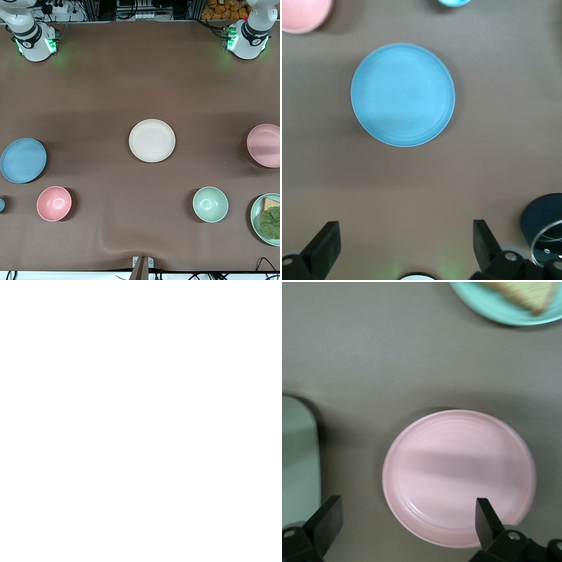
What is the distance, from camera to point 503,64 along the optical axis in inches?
16.60

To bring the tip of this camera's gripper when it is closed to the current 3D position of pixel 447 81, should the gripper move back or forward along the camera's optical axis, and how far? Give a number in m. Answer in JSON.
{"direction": "forward", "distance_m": 0.270}

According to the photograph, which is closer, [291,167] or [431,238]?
[291,167]

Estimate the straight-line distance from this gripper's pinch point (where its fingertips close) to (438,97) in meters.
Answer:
0.32

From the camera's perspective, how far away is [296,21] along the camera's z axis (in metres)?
0.39

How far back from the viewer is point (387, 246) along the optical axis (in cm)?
61.5

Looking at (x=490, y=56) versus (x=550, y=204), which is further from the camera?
(x=550, y=204)

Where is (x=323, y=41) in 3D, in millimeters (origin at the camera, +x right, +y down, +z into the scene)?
(-185, -184, 420)

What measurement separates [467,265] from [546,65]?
1.810 ft

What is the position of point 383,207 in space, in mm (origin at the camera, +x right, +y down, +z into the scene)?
(-95, 168, 562)

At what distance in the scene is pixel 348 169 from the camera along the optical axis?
1.719 ft

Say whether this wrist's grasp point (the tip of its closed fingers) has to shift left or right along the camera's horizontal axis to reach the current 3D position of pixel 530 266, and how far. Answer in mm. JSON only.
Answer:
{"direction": "right", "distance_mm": 60}

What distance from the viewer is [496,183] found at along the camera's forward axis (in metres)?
0.52

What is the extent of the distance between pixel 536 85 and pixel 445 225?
1.284 ft

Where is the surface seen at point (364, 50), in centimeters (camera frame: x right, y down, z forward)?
(-10.8, -16.7, 42.3)

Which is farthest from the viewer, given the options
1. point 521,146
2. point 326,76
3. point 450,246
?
point 450,246

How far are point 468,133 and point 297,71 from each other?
36.8 cm

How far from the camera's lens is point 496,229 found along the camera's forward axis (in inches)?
22.78

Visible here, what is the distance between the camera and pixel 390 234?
59.6 cm

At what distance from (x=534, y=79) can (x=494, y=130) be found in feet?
0.41

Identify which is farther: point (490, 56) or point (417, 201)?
point (417, 201)

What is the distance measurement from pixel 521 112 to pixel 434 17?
0.809ft

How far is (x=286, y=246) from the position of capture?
2.057 feet

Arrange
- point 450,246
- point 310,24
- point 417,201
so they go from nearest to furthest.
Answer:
1. point 310,24
2. point 417,201
3. point 450,246

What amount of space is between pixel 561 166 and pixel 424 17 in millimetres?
424

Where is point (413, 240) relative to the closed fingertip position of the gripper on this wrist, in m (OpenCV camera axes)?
(-0.012, 0.210, 0.438)

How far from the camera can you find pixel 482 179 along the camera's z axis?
520 millimetres
